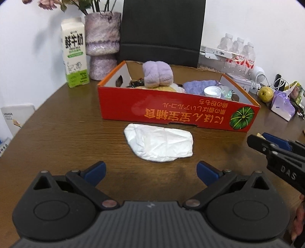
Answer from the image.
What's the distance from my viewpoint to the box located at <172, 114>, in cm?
I'd estimate 25.5 centimeters.

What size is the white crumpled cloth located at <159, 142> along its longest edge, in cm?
close to 10.5 centimeters

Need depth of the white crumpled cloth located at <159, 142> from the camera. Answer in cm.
Estimated at 21.7 centimeters.

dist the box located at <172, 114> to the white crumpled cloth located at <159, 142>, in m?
About 0.065 meters.

